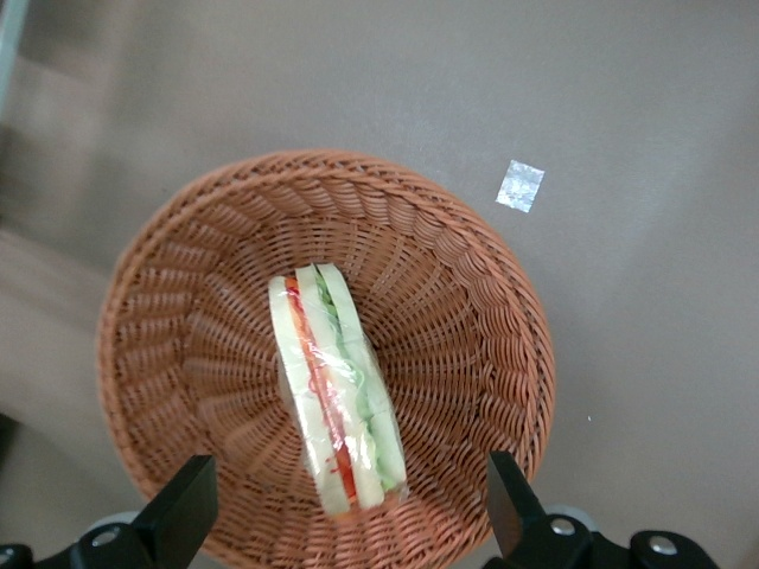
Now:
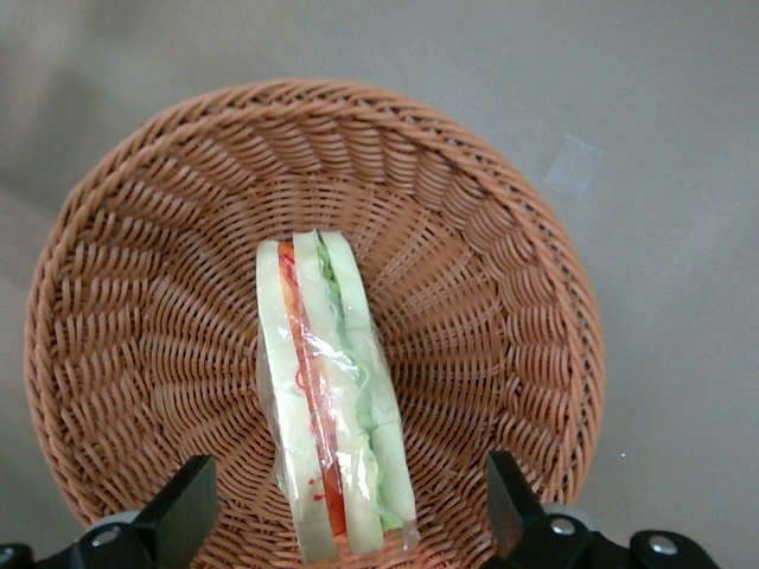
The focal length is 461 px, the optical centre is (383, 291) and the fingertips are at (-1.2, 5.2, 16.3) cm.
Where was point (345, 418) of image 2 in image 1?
[348, 411]
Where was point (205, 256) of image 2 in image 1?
[228, 292]
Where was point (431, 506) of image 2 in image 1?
[433, 476]
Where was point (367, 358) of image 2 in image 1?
[362, 364]
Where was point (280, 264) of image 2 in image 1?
[288, 296]
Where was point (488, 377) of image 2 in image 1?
[467, 366]
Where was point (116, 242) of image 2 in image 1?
[158, 290]
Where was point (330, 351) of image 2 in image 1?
[333, 361]
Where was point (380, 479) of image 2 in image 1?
[377, 454]
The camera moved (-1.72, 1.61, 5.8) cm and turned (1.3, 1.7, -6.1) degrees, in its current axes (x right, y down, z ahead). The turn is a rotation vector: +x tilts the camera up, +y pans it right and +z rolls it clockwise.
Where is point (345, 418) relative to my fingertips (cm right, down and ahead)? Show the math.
Match in image 1: (348, 411)
Lens distortion: small
With the camera's turn undone = (348, 411) rotated by (-1.3, -1.7, 6.1) degrees = (321, 417)
Shift in x = 321 − 345 = -24 px
Pixels from centre = 321 − 383 = -62 px
Depth = (focal length × move right − pixels from centre × move ahead) / shift = (461 × (-1.72) − (-62) × 5.8) / (-24) = (-792.92 − (-359.6)) / (-24) = -433.32 / (-24) = 18.1 cm
Right of the camera = (x − centre x) × depth / focal length = (345 − 383) × 18.1 / 461 = -1.5 cm
Down from the camera = (y − centre y) × depth / focal length = (418 − 291) × 18.1 / 461 = 5.0 cm
From the fingertips = (right, down, depth) − fingertips = (-1.5, 5.0, 18.1) − (-1.2, 5.2, 16.3) = (-0.3, -0.2, 1.8) cm
Between the fingers? no
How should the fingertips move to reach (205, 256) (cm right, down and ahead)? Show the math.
Match in image 1: (228, 292)
Lens distortion: small
With the camera's turn undone = (228, 292) rotated by (-1.3, -1.7, 6.1) degrees = (213, 285)
Shift in y = 285 − 256 = 29 px
Pixels from centre = 285 − 291 = -6 px
Depth = (focal length × move down − pixels from centre × move ahead) / shift = (461 × 1.61 − (-6) × 5.8) / 29 = (742.21 − (-34.8)) / 29 = 777.01 / 29 = 26.8 cm
Right of the camera = (x − centre x) × depth / focal length = (205 − 383) × 26.8 / 461 = -10.3 cm
Down from the camera = (y − centre y) × depth / focal length = (256 − 291) × 26.8 / 461 = -2.0 cm
From the fingertips = (right, down, depth) − fingertips = (-10.3, -2.0, 26.8) − (-1.2, 5.2, 16.3) = (-9.1, -7.2, 10.5) cm
Between the fingers? no
